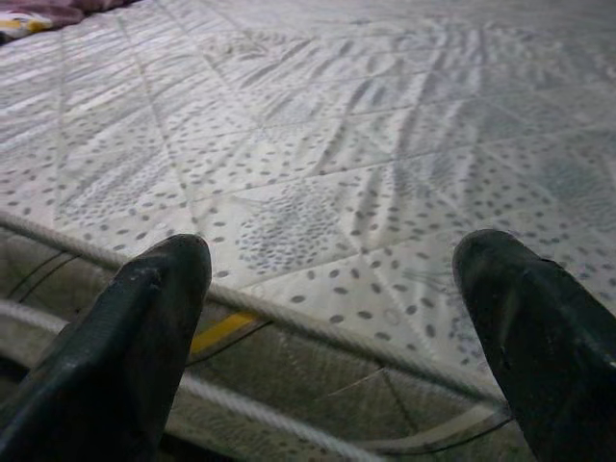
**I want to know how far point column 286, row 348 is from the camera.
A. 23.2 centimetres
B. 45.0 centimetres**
A. 23.2 centimetres

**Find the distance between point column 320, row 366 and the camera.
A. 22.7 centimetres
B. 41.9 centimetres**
A. 22.7 centimetres

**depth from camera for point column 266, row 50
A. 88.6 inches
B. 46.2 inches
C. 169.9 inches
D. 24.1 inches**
D. 24.1 inches

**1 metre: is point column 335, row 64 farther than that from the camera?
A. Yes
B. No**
B. No

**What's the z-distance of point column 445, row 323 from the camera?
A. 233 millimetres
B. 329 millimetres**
A. 233 millimetres

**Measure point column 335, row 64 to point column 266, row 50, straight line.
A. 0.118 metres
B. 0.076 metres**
A. 0.118 metres

